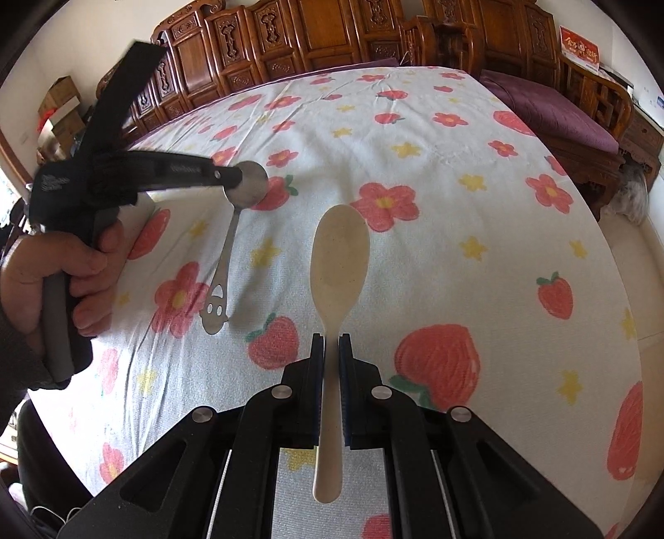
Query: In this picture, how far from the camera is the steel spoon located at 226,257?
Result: 19.3 cm
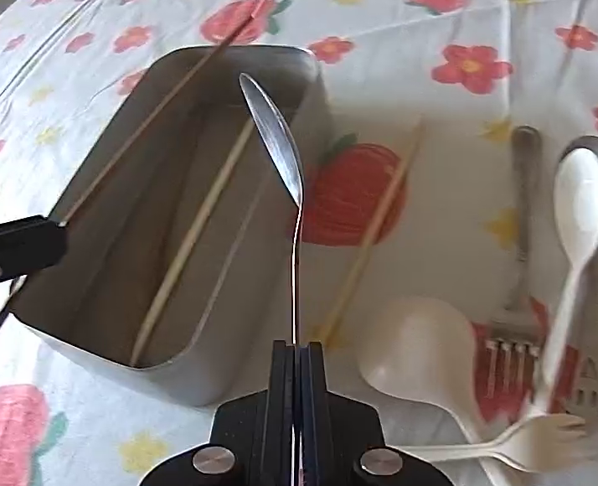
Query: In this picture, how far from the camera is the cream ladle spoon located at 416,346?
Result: 21.1 cm
